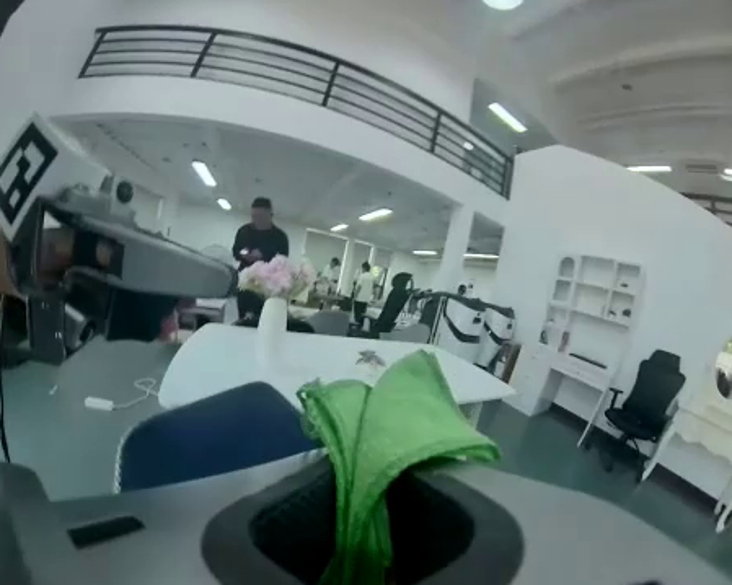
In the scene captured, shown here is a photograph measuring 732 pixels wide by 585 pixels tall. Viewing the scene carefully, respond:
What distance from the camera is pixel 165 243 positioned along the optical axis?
5.29 inches

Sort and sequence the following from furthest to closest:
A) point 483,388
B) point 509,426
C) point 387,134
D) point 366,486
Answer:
point 387,134 > point 509,426 > point 483,388 > point 366,486

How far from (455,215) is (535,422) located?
275.8 centimetres

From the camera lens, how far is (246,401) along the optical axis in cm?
36.4

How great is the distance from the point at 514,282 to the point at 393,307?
217.2 cm

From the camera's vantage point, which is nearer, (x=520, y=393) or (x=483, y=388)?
(x=483, y=388)

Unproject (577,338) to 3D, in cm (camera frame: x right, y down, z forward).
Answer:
(238.6, 43.7, 221.8)

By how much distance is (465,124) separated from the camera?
314.9 centimetres

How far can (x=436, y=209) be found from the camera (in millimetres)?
4111

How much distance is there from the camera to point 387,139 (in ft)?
8.76

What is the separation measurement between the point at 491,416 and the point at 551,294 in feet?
5.34

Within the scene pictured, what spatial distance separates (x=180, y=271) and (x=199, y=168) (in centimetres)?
425.8

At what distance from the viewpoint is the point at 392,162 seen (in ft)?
9.00

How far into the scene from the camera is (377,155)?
8.736ft

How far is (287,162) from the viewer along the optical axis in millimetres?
3386

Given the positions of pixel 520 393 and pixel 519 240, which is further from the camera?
pixel 519 240

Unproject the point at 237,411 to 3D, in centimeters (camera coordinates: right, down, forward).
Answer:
(-21.0, 18.6, 33.8)

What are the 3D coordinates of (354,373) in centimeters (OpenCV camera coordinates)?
(-3.6, 24.9, 72.2)

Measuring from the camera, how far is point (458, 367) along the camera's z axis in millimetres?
1051

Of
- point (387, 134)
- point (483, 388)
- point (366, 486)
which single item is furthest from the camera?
point (387, 134)

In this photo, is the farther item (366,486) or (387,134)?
(387,134)

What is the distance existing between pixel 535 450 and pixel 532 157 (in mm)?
3892

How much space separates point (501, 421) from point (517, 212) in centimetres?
293.9
